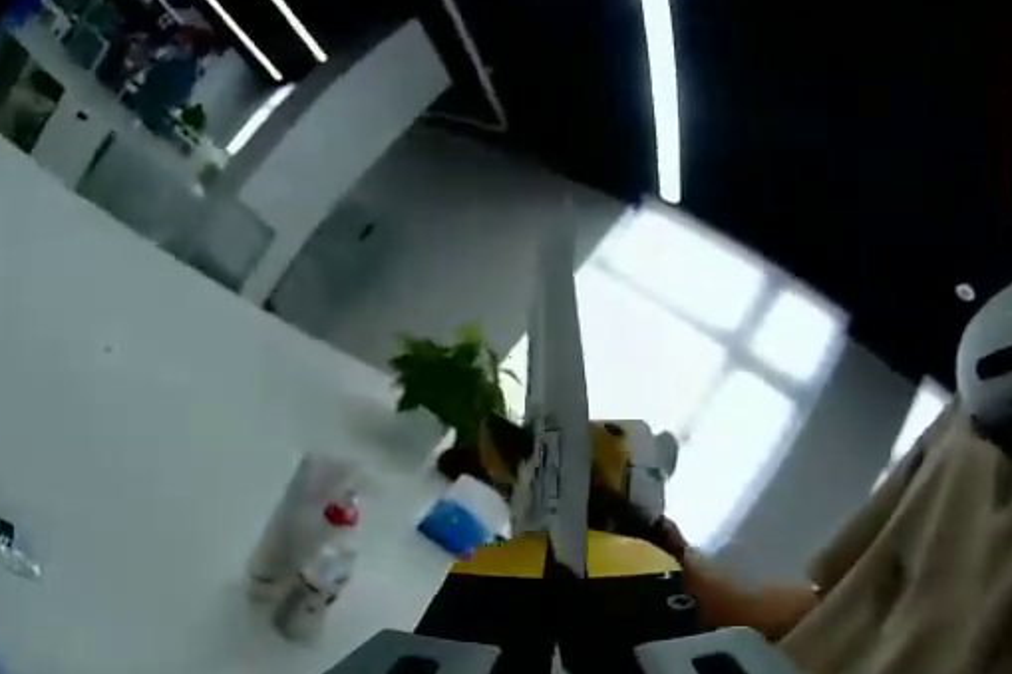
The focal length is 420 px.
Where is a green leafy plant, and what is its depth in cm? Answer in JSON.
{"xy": [450, 380], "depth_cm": 106.0}
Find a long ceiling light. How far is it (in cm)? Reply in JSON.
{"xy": [665, 102], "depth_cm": 178.7}
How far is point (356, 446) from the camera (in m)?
0.830
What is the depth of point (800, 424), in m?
2.197
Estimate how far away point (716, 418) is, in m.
2.294
